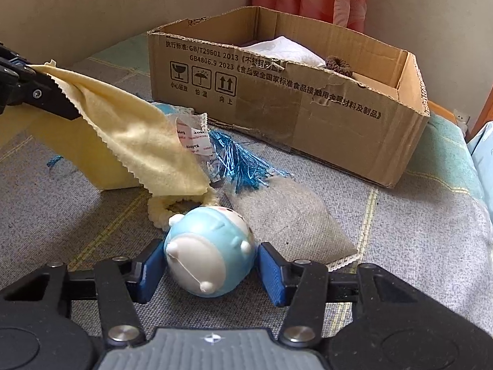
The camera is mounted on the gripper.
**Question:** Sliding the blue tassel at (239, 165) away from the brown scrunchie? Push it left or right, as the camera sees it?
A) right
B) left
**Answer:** B)

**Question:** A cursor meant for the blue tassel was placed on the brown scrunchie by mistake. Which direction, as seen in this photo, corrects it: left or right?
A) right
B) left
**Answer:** B)

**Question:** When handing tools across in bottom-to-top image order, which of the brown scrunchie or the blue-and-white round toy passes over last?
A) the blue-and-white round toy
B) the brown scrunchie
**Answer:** B)

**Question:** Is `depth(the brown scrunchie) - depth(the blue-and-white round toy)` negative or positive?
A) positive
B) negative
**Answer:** A)

